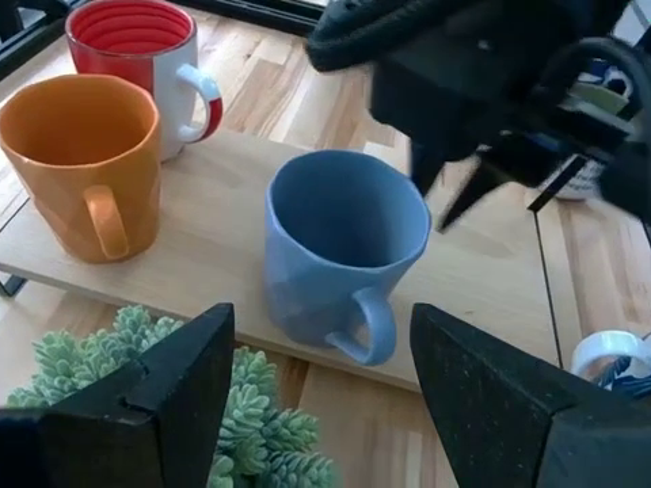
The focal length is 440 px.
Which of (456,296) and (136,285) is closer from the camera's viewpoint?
(136,285)

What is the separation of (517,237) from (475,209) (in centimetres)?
4.2

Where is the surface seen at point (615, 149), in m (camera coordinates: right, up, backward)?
(0.118, 0.038, -0.189)

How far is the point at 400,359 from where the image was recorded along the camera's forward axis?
0.291 meters

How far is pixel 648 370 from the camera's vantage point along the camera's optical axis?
269 mm

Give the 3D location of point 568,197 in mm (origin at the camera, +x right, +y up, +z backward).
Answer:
(267, 51, -505)

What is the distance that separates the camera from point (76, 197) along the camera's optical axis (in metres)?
0.225

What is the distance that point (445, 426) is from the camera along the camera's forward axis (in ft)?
0.301

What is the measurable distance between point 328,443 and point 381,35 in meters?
0.247

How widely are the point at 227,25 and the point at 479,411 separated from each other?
66.9 cm

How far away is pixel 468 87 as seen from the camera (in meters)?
0.147

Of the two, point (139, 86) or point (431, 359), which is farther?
point (139, 86)

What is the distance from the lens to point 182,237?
31.6 centimetres

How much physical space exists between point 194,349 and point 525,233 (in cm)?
37.3

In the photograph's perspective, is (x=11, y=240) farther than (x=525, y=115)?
Yes

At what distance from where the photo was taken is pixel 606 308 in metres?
0.419

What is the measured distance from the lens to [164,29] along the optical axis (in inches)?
12.53

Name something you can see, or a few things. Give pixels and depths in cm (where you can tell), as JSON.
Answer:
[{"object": "lavender-blue mug", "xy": [347, 252], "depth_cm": 29.6}, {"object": "pink-red mug", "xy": [130, 49]}, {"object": "pale wooden board", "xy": [219, 190], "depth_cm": 35.3}, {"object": "orange mug", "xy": [79, 156]}]
